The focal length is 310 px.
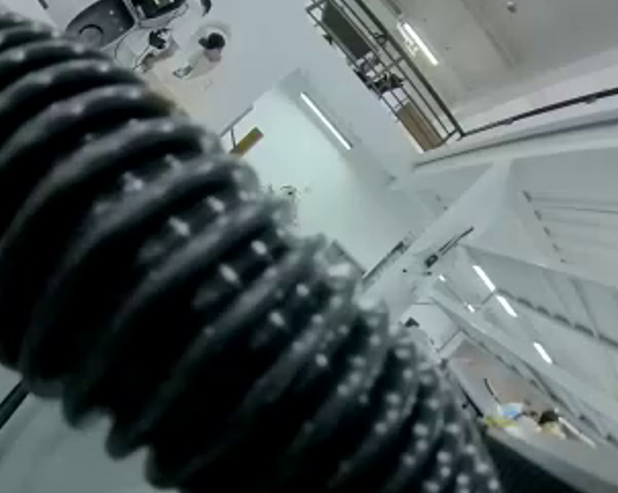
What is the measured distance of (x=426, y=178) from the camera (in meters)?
3.906

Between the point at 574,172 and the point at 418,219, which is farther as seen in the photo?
the point at 418,219

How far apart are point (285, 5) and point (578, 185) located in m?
3.050

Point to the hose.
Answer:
(158, 309)

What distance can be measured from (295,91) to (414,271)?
15.013 ft

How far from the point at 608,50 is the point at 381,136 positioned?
142.11 inches

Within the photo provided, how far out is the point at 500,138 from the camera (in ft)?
7.801

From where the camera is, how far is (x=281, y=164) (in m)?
5.561

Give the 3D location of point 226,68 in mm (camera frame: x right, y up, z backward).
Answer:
(-819, 1604, -2770)

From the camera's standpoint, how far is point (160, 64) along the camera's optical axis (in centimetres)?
263.1

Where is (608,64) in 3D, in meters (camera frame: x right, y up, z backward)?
(3.647, 2.630, -2.529)

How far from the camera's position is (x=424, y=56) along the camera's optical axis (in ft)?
22.107

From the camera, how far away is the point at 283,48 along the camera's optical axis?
2.829 metres

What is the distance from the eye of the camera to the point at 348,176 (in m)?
5.764

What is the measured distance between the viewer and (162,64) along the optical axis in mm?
2633

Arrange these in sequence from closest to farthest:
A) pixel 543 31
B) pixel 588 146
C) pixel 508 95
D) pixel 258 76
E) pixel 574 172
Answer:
1. pixel 588 146
2. pixel 574 172
3. pixel 258 76
4. pixel 543 31
5. pixel 508 95

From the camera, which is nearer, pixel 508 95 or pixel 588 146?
pixel 588 146

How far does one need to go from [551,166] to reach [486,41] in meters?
5.396
